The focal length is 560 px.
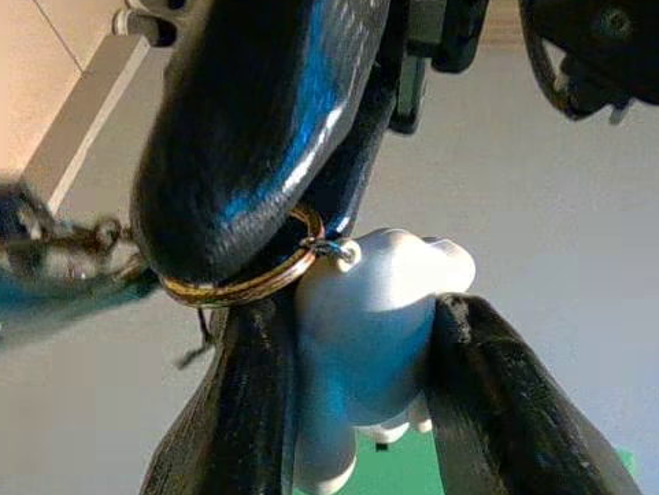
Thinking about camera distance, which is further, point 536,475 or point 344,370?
point 344,370

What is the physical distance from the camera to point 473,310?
87 millimetres

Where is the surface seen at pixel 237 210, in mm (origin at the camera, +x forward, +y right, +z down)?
(69, -12, -5)

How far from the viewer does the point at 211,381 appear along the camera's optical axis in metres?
0.071

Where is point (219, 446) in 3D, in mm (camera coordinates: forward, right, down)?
(62, -13, 23)

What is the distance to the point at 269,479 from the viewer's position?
0.060 metres

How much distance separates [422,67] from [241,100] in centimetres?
9.0

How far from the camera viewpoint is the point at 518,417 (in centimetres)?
6.6

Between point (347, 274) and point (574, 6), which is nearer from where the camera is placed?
point (347, 274)

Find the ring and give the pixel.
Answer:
(244,287)

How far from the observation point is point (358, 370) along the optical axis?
0.277 feet

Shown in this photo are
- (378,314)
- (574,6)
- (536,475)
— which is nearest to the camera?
(536,475)

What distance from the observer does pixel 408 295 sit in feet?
0.283

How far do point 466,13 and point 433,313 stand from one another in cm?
8.1

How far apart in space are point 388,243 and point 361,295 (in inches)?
0.41

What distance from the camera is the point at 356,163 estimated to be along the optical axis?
0.389 ft

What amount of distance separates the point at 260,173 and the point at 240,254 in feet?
0.037

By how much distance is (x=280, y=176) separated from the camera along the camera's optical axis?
0.232 feet
